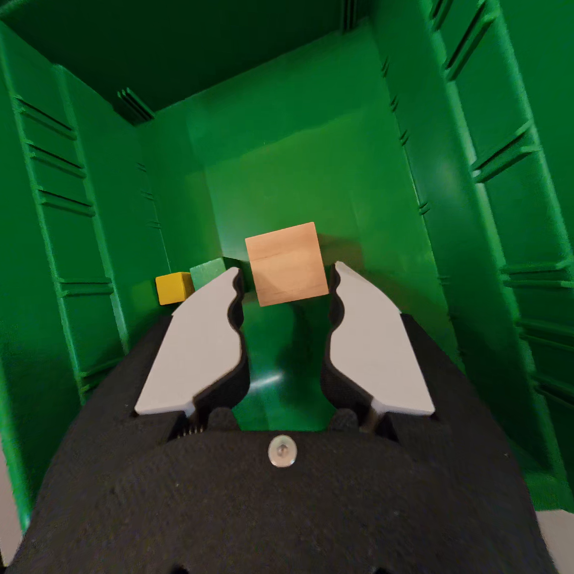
Q1. Distance of the spot at <456, 318> from the lens (cm)?
A1. 14.6 cm

Q2. How much distance separates the camera from the spot at <386, 232> (cm)?
A2. 15.8 cm

Q3. I need the depth offset of the spot at <135, 70> relative to the spot at <461, 40>, please. Use cm.
A3. 6.1 cm

Q4. what depth is the spot at <120, 218> at
Use cm.
A4. 15.6 cm

